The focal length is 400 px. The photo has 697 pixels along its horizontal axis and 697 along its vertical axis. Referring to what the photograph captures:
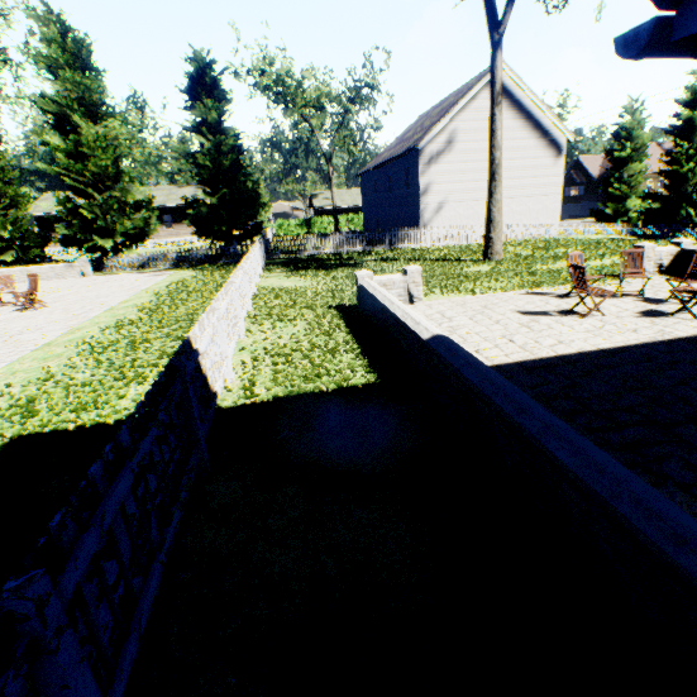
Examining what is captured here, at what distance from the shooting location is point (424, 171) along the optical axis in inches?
1002

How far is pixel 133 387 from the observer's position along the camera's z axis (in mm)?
7226

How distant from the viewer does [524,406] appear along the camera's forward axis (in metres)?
3.52

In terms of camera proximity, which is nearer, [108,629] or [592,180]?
[108,629]

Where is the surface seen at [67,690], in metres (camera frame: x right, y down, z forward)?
(-1.19, 1.46, 1.79)

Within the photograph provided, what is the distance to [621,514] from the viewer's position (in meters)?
2.34

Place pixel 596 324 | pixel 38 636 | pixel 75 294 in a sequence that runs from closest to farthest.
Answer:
pixel 38 636 < pixel 596 324 < pixel 75 294

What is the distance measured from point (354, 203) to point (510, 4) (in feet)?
131

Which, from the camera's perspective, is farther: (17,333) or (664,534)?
(17,333)

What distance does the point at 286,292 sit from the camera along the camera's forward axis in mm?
14246

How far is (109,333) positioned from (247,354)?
5048 millimetres

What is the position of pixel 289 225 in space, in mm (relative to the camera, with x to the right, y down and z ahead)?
(-7089, -14863, 49587)

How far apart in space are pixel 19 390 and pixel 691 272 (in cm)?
1407

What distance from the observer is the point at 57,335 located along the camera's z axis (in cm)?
1100

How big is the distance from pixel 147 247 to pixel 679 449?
5472cm

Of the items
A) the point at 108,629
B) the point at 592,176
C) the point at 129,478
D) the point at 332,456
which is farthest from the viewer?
the point at 592,176

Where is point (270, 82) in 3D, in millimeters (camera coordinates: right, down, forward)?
(-8087, -27739, 42912)

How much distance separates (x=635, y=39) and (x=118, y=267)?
28536 millimetres

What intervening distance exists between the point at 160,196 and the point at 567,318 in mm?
47637

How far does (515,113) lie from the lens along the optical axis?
82.6 feet

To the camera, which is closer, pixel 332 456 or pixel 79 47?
pixel 332 456

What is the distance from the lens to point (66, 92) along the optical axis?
23.2 m

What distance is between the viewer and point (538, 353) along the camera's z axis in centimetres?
690
